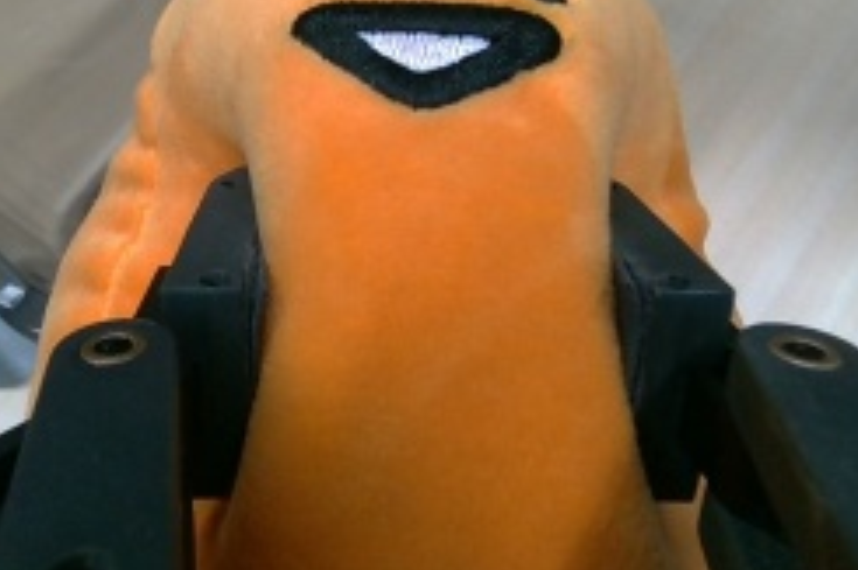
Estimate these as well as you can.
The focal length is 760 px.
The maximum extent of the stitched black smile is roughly 2.8cm.
